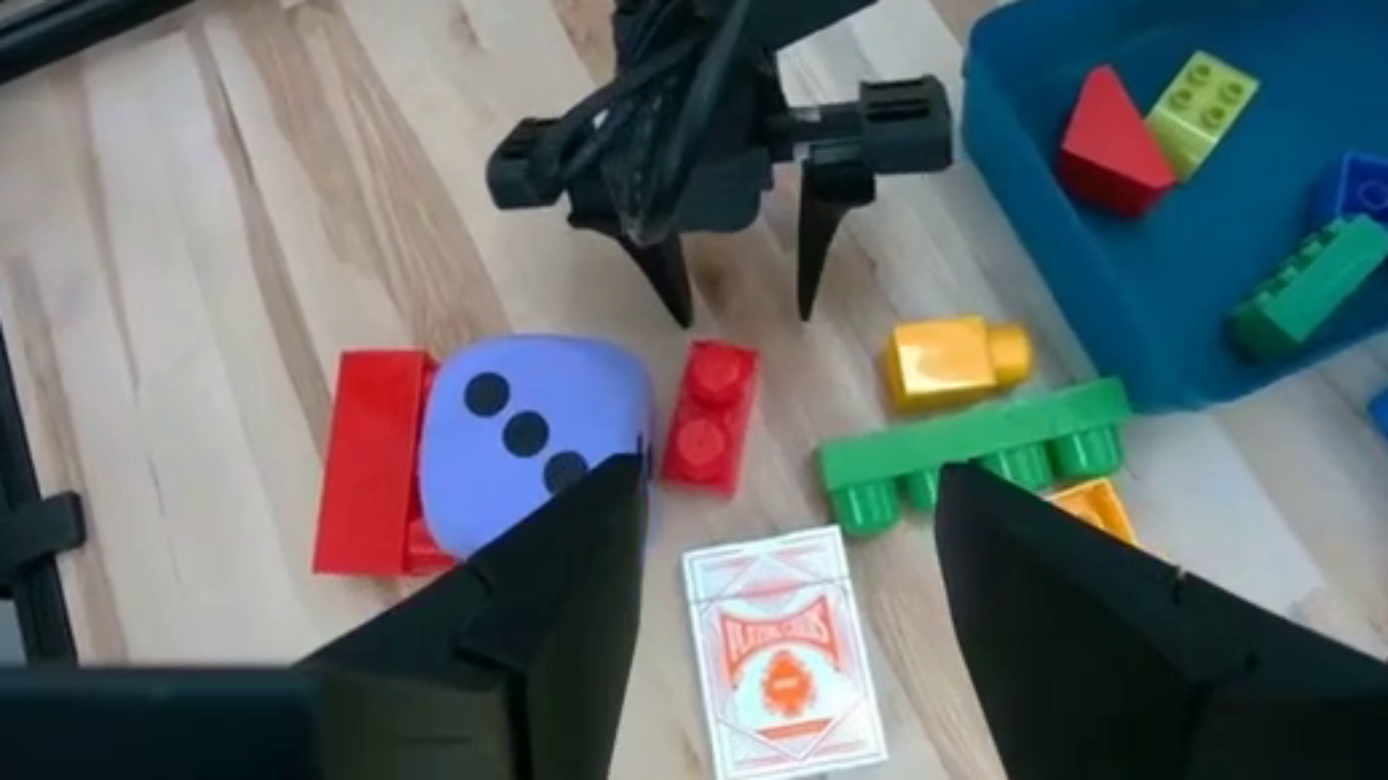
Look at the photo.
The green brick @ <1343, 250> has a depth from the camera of 36.0 centimeters.
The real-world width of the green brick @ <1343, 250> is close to 2.6 centimeters.
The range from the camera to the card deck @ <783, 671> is 34.2 centimeters.
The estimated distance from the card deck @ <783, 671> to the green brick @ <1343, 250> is 29.0 centimeters.
